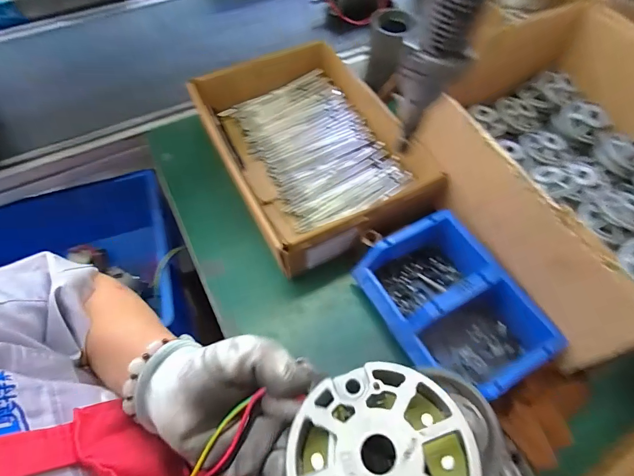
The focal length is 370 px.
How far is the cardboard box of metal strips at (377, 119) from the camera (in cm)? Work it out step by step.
Opposite edges: (244, 61), (346, 251)
Real span: about 35.2 cm
Span in the image = sqrt((346 - 244)^2 + (251 - 61)^2) = 216 px
Distance = focal length * real span / span in the image = 370 * 35.2 / 216 = 60.3 cm
